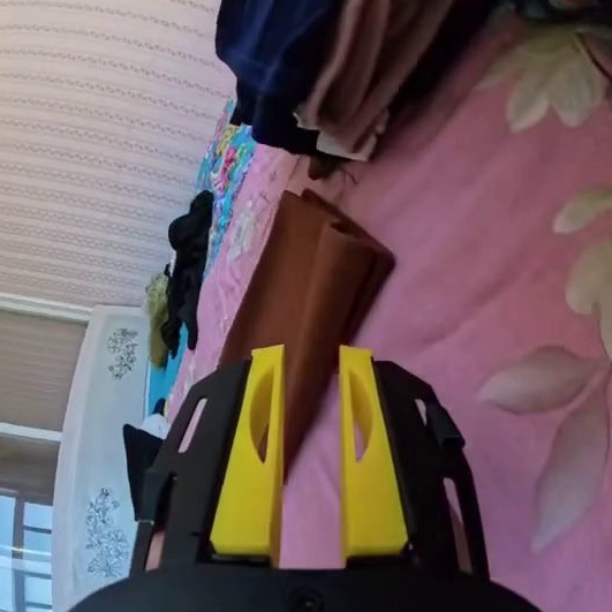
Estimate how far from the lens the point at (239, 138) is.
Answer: 71.0 cm
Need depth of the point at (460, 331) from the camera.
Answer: 13.1 cm
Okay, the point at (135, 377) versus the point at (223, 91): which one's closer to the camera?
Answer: The point at (223, 91)
